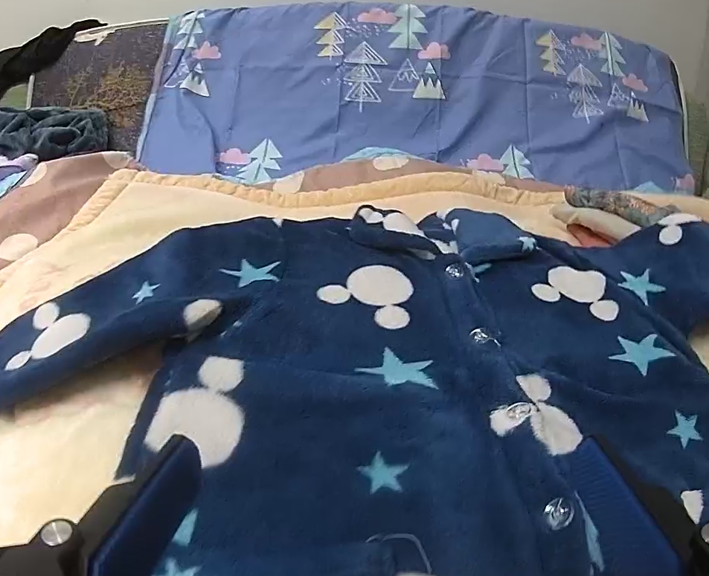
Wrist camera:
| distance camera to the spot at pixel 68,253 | 48.2 centimetres |
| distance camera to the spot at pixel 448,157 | 103.8 centimetres |
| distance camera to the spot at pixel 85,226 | 55.8 centimetres |
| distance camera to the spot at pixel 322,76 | 102.5 centimetres |
